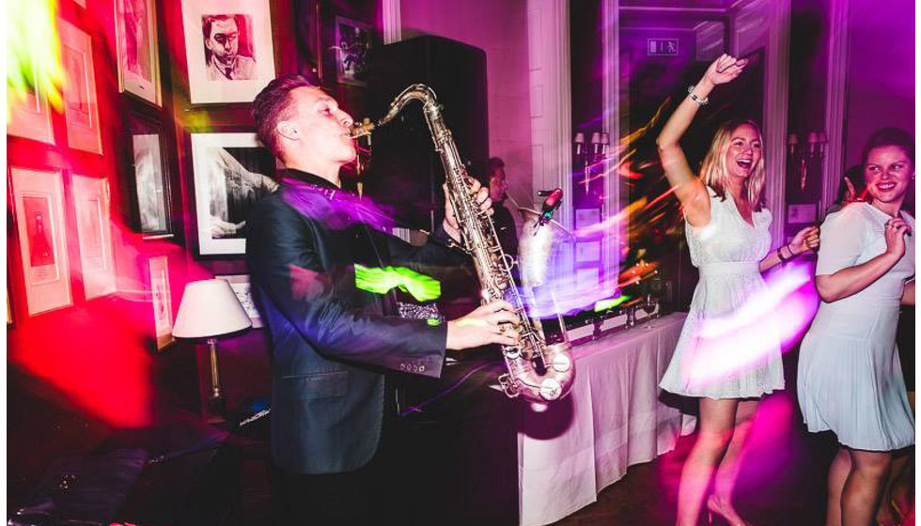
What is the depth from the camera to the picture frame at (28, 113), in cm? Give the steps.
Edges: (34, 88), (35, 140)
Physical size across the line of sight ≈ 15.8 cm
Apparent size = sqrt((35 - 34)^2 + (140 - 88)^2) = 52 px
Focal length ≈ 500 px
Distance = focal length * physical size / apparent size = 500 * 15.8 / 52 = 151.9 cm
